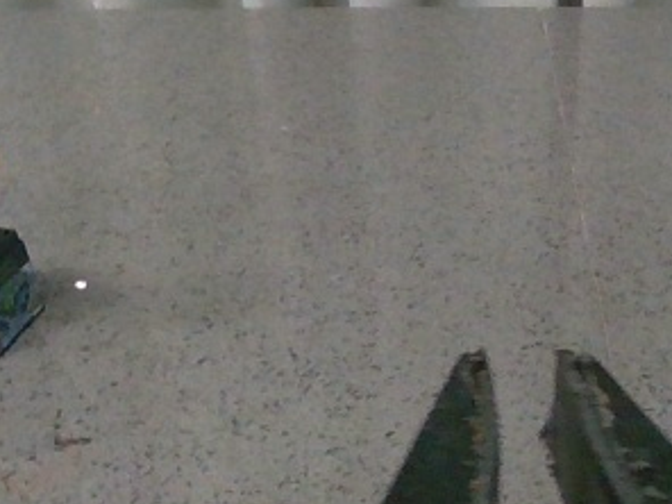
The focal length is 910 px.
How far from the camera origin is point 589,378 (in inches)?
3.57

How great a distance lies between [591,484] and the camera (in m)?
0.082

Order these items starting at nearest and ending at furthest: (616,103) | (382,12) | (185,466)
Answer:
(185,466), (616,103), (382,12)

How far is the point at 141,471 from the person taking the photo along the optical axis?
0.311m

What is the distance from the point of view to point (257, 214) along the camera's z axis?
43.7 centimetres

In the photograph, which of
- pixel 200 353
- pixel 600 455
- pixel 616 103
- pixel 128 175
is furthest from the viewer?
pixel 616 103

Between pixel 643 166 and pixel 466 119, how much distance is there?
10.6 cm

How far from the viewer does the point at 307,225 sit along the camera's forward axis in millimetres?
427

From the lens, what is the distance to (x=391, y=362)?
0.345m

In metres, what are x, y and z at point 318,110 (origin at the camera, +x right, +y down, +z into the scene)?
(-0.010, -0.084, 0.530)

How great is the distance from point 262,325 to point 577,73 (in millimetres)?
296

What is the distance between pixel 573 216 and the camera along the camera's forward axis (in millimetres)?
418

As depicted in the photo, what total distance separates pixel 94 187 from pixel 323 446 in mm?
217

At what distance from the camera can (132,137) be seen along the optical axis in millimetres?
514

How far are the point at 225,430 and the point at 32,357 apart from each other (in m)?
0.089

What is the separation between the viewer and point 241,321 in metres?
0.371

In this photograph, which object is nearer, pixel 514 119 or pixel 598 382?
pixel 598 382

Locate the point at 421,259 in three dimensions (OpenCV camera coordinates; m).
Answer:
(0.038, 0.003, 0.398)

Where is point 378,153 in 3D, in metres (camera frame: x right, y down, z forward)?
(0.023, -0.053, 0.480)

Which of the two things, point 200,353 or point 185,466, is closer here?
point 185,466

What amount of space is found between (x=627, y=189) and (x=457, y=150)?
0.303ft

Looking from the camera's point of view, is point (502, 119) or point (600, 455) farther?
point (502, 119)

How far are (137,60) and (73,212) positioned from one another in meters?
0.192
